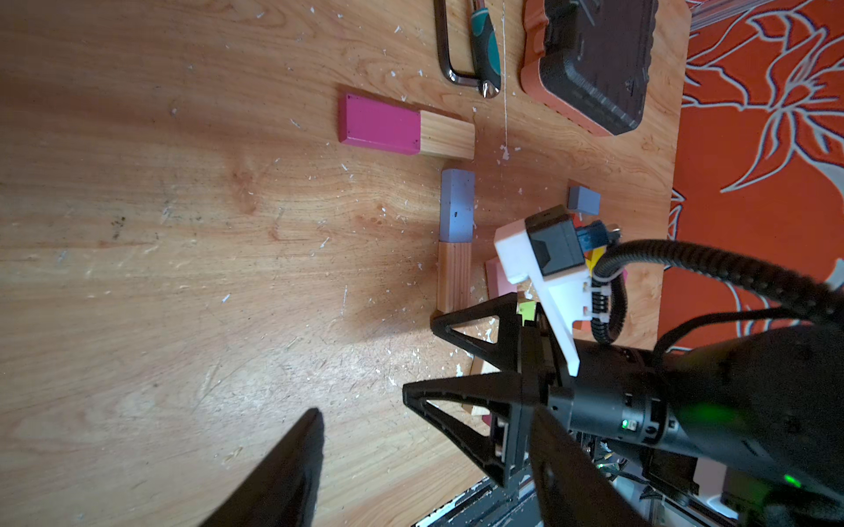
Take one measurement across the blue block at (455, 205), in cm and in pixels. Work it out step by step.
True span ≈ 3.0 cm
Edge pixels: (440, 205), (473, 206)
Span in the image = √((473 - 440)² + (206 - 205)²) = 33 px
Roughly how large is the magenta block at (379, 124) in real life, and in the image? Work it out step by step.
True span ≈ 6.1 cm
Edge pixels: (339, 117), (420, 131)
Span in the image = √((420 - 339)² + (131 - 117)²) = 82 px
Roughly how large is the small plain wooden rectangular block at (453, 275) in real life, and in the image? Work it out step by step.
True span ≈ 5.8 cm
Edge pixels: (452, 311), (455, 243)
Span in the image = √((455 - 452)² + (311 - 243)²) = 68 px
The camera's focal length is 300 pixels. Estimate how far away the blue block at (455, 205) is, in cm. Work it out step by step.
Depth = focal length × true span / span in the image = 300 × 3.0 / 33 = 27.3 cm
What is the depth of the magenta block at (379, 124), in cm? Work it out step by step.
Depth = focal length × true span / span in the image = 300 × 6.1 / 82 = 22.3 cm
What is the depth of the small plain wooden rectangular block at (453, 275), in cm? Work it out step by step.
Depth = focal length × true span / span in the image = 300 × 5.8 / 68 = 25.6 cm
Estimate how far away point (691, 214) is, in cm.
66.4
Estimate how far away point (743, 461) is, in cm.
14.3
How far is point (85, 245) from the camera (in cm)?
14.0
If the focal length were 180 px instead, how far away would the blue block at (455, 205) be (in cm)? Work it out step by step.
Depth = focal length × true span / span in the image = 180 × 3.0 / 33 = 16.4 cm
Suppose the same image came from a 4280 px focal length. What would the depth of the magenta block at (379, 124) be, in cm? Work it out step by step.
Depth = focal length × true span / span in the image = 4280 × 6.1 / 82 = 318.4 cm
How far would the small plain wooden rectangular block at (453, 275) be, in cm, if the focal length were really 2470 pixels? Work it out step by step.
Depth = focal length × true span / span in the image = 2470 × 5.8 / 68 = 210.7 cm
